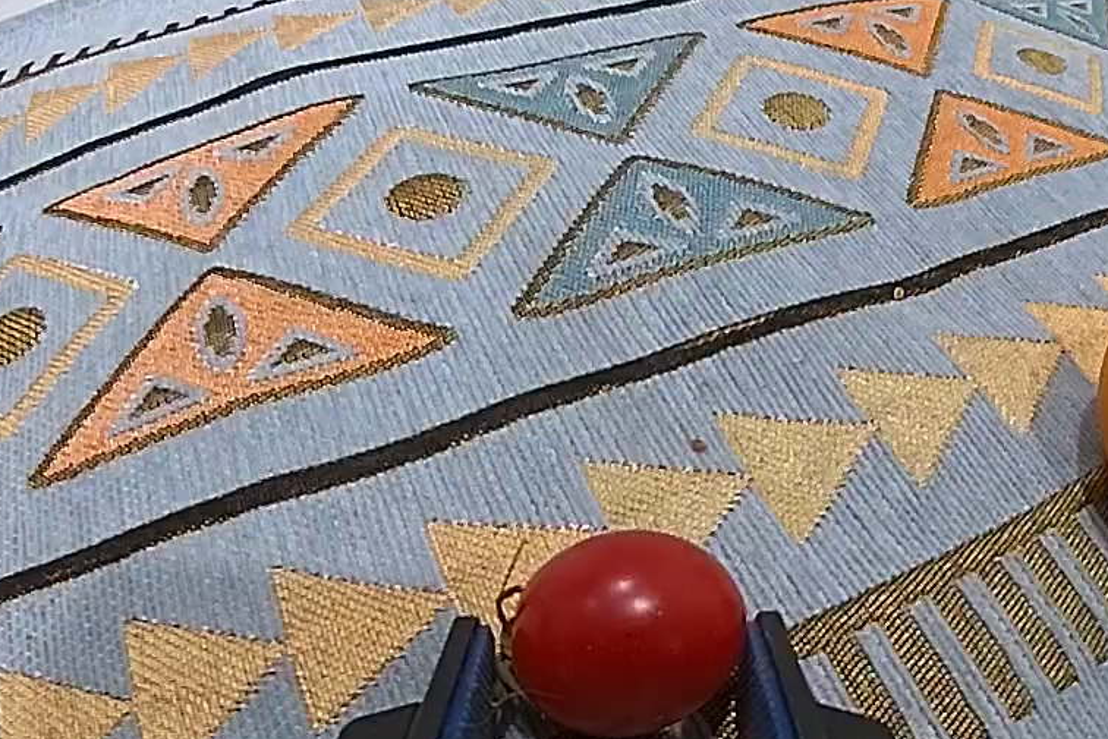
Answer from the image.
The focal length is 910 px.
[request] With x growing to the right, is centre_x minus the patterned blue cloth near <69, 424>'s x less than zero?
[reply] no
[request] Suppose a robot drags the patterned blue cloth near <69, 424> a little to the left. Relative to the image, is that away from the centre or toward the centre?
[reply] away from the centre
